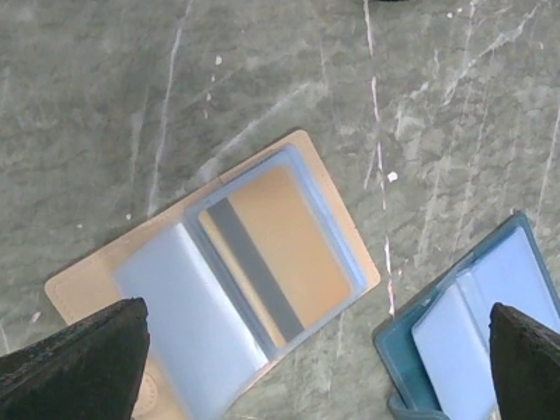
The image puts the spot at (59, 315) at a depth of 291 millimetres.
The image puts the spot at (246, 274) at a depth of 322 millimetres.
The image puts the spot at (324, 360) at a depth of 354 millimetres.
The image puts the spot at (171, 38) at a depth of 321 millimetres.
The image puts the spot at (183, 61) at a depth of 323 millimetres.
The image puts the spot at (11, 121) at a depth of 286 millimetres.
